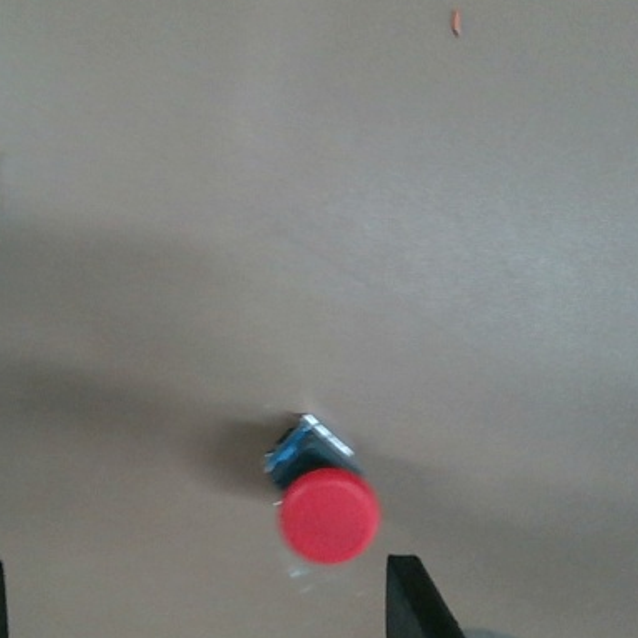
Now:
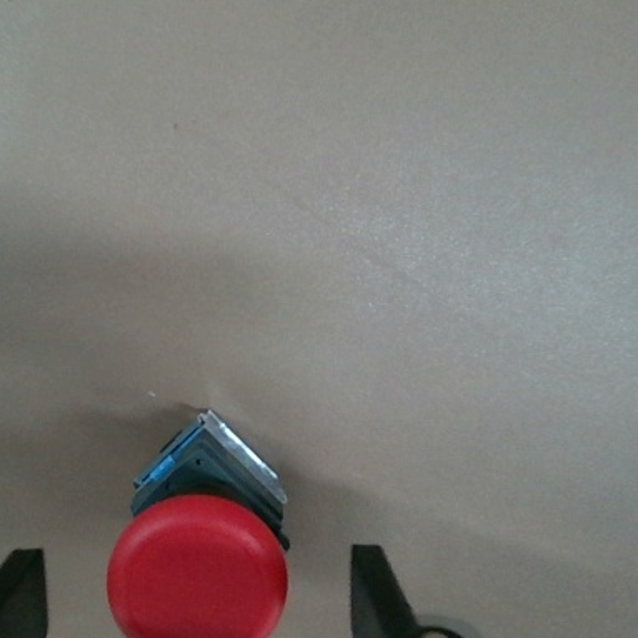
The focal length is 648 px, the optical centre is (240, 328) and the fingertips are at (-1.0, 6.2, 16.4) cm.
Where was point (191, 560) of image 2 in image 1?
[326, 504]
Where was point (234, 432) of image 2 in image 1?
[325, 427]
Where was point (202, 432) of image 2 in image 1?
[309, 430]
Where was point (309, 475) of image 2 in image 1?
[374, 452]
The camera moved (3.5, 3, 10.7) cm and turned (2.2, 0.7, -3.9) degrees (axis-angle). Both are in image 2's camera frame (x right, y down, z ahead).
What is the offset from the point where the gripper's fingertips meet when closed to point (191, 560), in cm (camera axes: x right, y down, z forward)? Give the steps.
In image 1: (326, 504)
Lens distortion: small
With the camera's turn undone = (326, 504) rotated by (-2.2, -0.7, 3.9) degrees = (306, 536)
Disparity in x = 306 - 191 = 115 px
Pixels from centre = 306 - 240 = 66 px
Depth = (focal length * move right - pixels from centre * move ahead) / disparity = (648 * 3.5 - 66 * 10.7) / 115 = (2268 - 706.2) / 115 = 1561.8 / 115 = 13.6 cm
Right of the camera = (x - centre x) * depth / focal length = (191 - 240) * 13.6 / 648 = -1.0 cm
Down from the camera = (y - centre y) * depth / focal length = (560 - 328) * 13.6 / 648 = 4.9 cm
From the fingertips = (right, down, depth) - fingertips = (-1.0, 4.9, 13.6) - (-1.0, 6.2, 16.4) = (0.0, -1.3, -2.8) cm
Between the fingers? maybe
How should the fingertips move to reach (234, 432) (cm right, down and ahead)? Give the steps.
In image 1: (325, 427)
Lens distortion: small
With the camera's turn undone = (325, 427) rotated by (-2.2, -0.7, 3.9) degrees = (310, 458)
Disparity in x = 310 - 234 = 76 px
Pixels from centre = 310 - 240 = 70 px
Depth = (focal length * move right - pixels from centre * move ahead) / disparity = (648 * 3.5 - 70 * 10.7) / 76 = (2268 - 749) / 76 = 1519 / 76 = 20.0 cm
Right of the camera = (x - centre x) * depth / focal length = (234 - 240) * 20.0 / 648 = -0.2 cm
Down from the camera = (y - centre y) * depth / focal length = (432 - 328) * 20.0 / 648 = 3.2 cm
From the fingertips = (right, down, depth) - fingertips = (-0.2, 3.2, 20.0) - (-1.0, 6.2, 16.4) = (0.8, -3.0, 3.6) cm
Between the fingers? no
